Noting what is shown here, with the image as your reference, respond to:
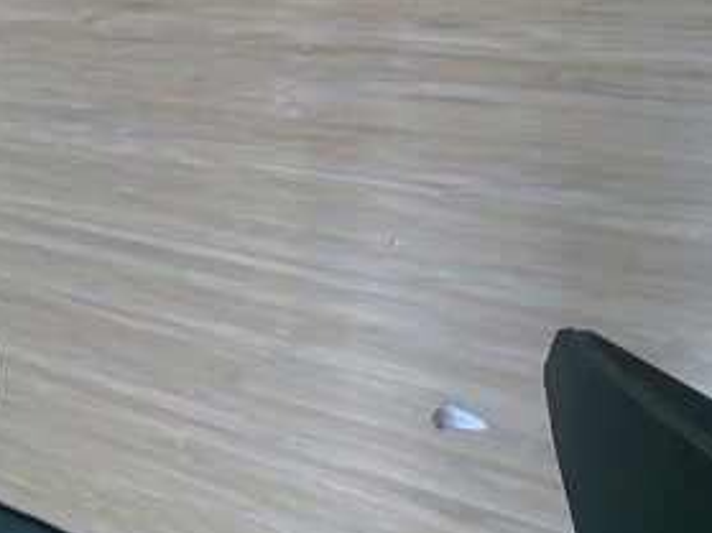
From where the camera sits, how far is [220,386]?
376 millimetres

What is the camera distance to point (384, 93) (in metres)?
0.336

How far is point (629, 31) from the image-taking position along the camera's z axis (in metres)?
0.297

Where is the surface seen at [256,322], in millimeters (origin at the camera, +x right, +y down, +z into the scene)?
(-37, 20, 366)

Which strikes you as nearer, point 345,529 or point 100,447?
point 345,529

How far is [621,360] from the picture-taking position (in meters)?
0.128

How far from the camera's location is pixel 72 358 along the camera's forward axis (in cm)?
41.3

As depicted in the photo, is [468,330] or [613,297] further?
[468,330]

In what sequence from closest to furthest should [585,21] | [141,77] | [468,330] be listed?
[585,21] → [468,330] → [141,77]

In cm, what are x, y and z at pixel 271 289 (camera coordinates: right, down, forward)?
(-3.1, 0.8, 36.2)

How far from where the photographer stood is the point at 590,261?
0.306 metres

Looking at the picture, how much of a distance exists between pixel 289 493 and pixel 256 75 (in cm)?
15.2

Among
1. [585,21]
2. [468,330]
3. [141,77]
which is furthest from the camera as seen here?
[141,77]

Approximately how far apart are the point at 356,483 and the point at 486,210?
4.15 inches

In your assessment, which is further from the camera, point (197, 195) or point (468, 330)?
point (197, 195)

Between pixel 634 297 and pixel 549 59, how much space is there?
0.249 ft

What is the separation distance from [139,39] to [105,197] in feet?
0.214

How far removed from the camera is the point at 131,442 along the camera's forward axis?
400 mm

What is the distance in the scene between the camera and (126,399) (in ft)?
1.311

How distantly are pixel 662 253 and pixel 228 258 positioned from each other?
0.156 m

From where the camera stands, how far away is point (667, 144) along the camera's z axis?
0.293m

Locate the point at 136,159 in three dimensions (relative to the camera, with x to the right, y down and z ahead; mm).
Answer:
(-88, -43, 392)

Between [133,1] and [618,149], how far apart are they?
0.658 ft
